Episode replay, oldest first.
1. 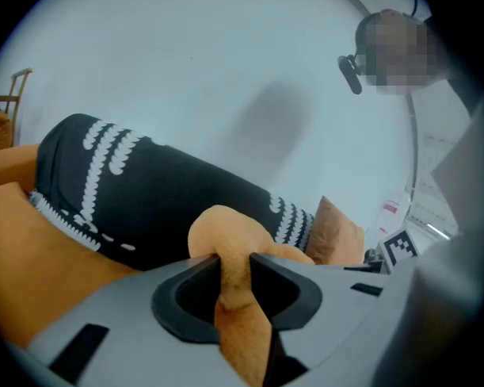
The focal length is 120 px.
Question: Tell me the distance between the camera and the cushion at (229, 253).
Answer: About 3.7 inches from the camera.

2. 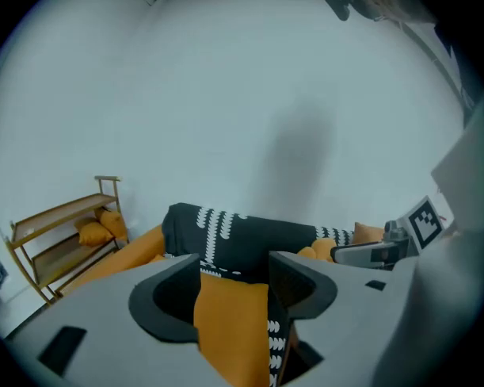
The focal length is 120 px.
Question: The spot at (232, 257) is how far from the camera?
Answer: Estimated at 21.4 inches.

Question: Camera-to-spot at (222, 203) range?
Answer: About 23.3 inches from the camera.

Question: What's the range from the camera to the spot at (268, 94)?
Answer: 17.7 inches or so.

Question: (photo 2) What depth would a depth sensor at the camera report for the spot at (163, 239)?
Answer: That's 20.1 inches.

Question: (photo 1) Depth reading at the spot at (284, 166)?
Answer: 15.8 inches or so.

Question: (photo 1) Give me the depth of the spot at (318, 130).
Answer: The depth is 15.3 inches.

